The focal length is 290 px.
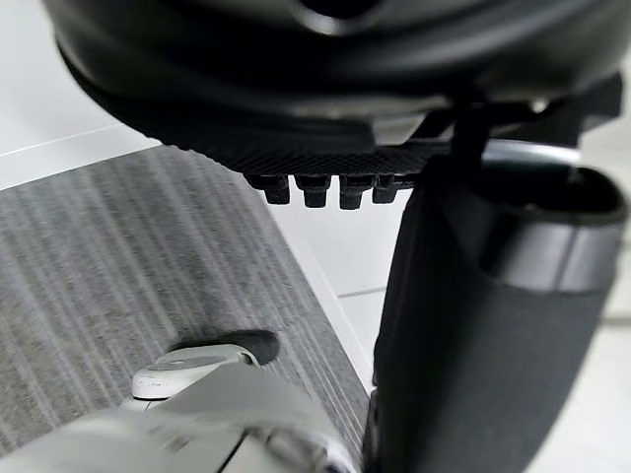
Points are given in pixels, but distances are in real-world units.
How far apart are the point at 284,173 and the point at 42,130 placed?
562 mm

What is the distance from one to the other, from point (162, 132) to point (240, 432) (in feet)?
0.469

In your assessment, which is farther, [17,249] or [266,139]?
[17,249]

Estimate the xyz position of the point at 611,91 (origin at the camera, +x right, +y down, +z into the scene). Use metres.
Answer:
(0.051, -0.028, 0.052)

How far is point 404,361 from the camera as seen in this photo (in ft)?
0.167

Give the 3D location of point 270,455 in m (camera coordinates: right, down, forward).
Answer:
(-0.025, 0.090, 0.130)

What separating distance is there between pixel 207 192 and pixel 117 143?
169 mm

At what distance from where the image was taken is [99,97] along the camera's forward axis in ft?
0.184

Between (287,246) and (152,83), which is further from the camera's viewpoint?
(287,246)

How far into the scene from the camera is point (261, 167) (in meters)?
0.073

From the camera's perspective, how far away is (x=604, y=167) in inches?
6.26

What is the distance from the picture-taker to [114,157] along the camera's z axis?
565mm

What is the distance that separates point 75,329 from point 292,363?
389 millimetres

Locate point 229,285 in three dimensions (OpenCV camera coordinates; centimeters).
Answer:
(-20.3, 7.1, 60.5)

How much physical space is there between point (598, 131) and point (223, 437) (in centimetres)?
24.6

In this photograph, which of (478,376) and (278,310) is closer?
(478,376)

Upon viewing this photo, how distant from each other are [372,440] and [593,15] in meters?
0.082

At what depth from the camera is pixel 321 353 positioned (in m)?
0.661

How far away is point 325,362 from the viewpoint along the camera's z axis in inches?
26.06

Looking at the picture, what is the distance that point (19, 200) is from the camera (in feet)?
1.635

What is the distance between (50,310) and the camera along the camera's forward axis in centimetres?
49.2
